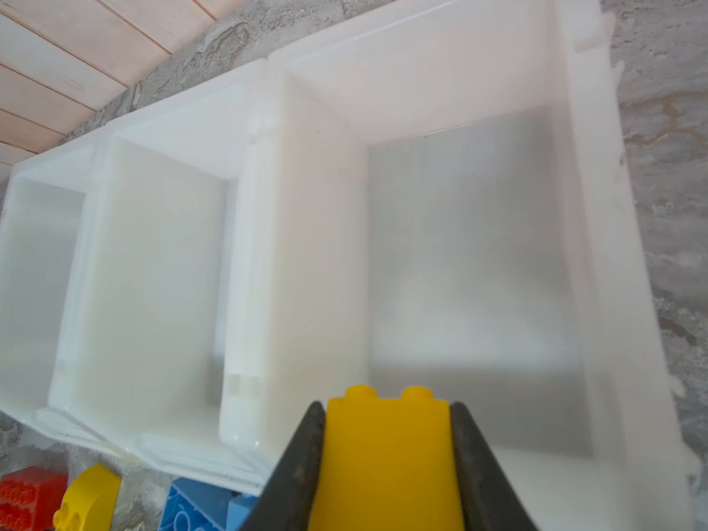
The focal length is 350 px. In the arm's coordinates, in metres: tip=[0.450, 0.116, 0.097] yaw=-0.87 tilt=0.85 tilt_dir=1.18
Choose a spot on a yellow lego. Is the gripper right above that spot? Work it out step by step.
Yellow lego: pixel (81, 509)
Spot straight below the gripper: (382, 421)
Gap right in the image ~ -0.267 m
Gap up in the image ~ -0.091 m
Image right, in the arm's axes = (cos(yaw), sin(yaw)) = (cos(-0.87), sin(-0.87)) = (0.645, -0.764)
Image up, in the arm's axes = (-sin(yaw), cos(yaw)) = (0.764, 0.645)
Move = gap right * image right + gap up * image up = -0.267 * (0.645, -0.764) + (-0.091) * (0.764, 0.645) = (-0.242, 0.145) m
New position = tip + move = (0.450, 0.116) + (-0.242, 0.145) = (0.208, 0.261) m
Length of the move = sqrt((-0.242)**2 + 0.145**2) = 0.282 m
Lined up (within 0.02 m)? 0.282 >= 0.02, so no
